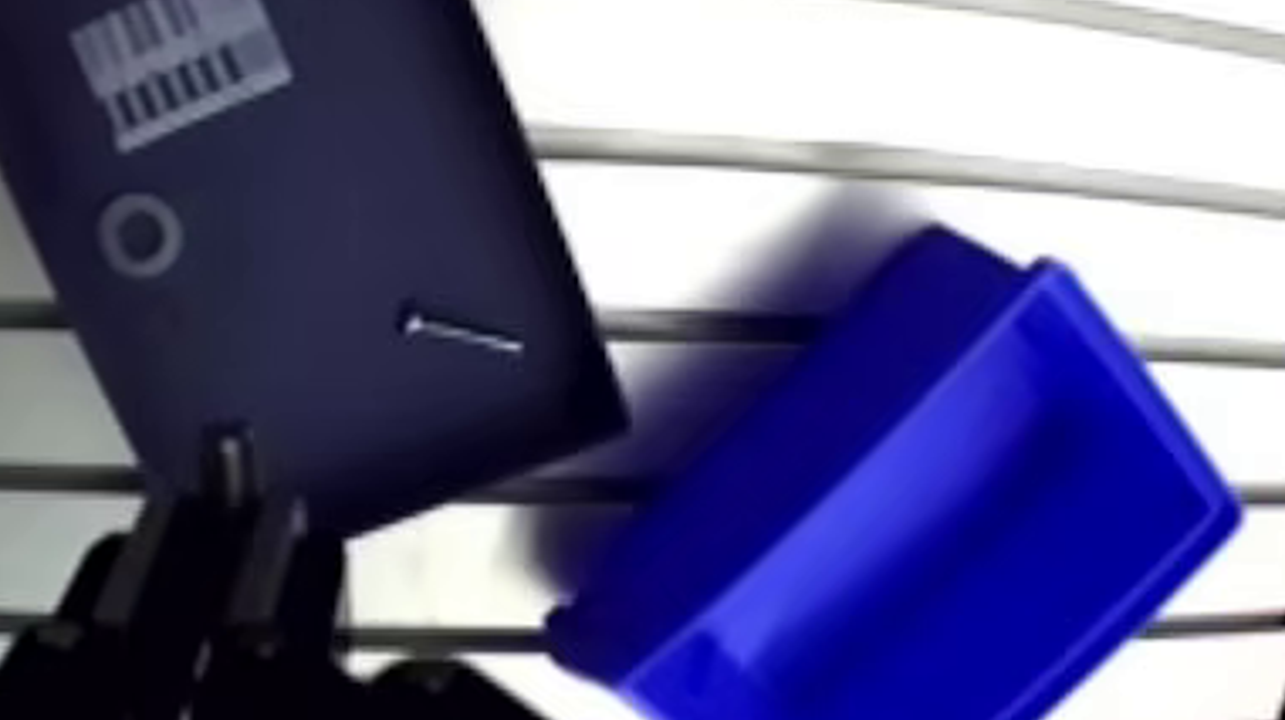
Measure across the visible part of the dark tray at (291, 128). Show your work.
Actual size ~ 12.7 cm
Endpoints: (36, 238), (484, 46)
Apparent size = sqrt((484 - 36)**2 + (238 - 46)**2) = 487 px
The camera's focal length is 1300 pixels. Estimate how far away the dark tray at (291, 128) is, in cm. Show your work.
Distance from the camera = focal length * actual size / apparent size = 1300 * 12.7 / 487 = 33.9 cm
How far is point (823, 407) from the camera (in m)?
0.33
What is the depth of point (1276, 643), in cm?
40.5
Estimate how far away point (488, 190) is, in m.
0.34
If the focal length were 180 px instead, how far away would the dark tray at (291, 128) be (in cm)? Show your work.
Distance from the camera = focal length * actual size / apparent size = 180 * 12.7 / 487 = 4.7 cm
